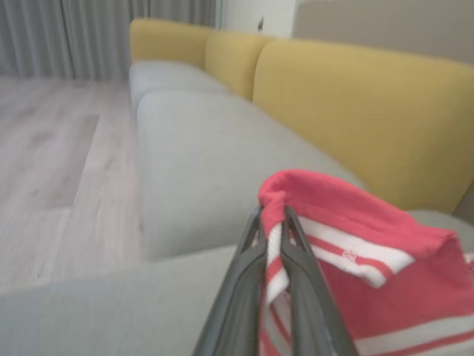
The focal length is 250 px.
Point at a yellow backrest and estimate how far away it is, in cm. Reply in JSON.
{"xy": [400, 112], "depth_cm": 65.3}
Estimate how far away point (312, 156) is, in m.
0.814
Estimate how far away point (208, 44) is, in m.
2.204
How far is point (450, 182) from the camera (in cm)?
69.1
